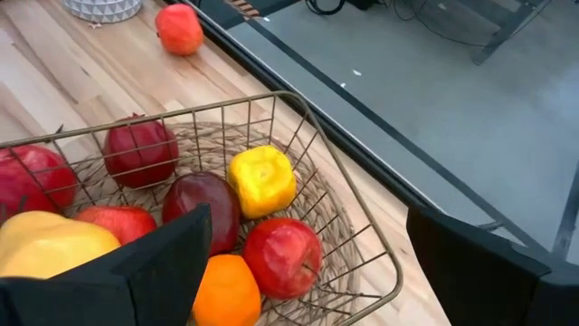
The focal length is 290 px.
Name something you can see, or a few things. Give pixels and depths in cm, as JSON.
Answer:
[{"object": "yellow block", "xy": [261, 179], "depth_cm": 31.2}]

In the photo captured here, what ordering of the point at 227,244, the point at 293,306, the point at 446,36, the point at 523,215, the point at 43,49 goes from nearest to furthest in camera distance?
the point at 227,244 < the point at 293,306 < the point at 43,49 < the point at 523,215 < the point at 446,36

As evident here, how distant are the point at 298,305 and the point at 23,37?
551mm

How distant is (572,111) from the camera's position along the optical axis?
209.9cm

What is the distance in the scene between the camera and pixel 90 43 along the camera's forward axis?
1.528 ft

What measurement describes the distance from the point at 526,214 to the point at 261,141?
67.87 inches

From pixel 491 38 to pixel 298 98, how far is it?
2.766 m

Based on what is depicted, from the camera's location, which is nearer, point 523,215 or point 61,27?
point 61,27

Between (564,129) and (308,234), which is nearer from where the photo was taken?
(308,234)

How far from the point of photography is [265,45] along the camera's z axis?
177.7 cm

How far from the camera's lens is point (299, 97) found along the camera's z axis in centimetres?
31.6

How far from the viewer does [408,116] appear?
67.58 inches

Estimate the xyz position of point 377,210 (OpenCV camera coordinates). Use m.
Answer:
(0.129, 0.066, 0.420)

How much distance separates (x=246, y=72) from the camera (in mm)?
507

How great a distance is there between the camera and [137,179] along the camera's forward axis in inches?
12.42

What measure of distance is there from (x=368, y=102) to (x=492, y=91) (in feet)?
3.321

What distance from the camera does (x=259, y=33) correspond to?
5.987ft

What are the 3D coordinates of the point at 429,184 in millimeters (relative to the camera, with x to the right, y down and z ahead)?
(723, 100, 1494)
